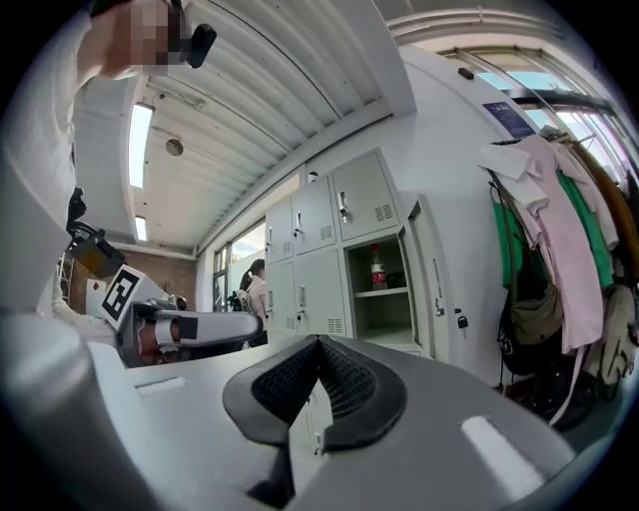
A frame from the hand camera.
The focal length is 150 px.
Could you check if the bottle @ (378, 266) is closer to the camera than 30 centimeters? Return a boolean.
False
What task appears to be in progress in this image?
Opening a locker door
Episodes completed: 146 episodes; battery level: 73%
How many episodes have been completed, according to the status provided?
A total of 146 episodes have been completed.
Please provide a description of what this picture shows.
A wide-angle view from a gripper shows a bank of grey lockers with one compartment open, clothes hanging on the right, and people on the left side of a room with a white ceiling.
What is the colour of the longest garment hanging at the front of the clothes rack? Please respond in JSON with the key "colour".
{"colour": "pink"}
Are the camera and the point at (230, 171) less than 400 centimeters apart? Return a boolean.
True
